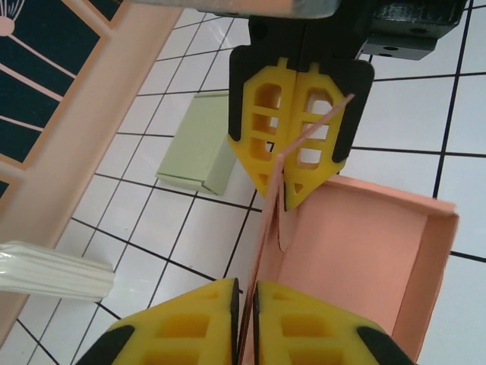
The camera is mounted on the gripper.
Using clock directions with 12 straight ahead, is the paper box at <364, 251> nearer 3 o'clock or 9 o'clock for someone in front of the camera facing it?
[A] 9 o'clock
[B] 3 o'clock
A
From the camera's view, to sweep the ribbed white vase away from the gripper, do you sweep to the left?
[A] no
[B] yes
B
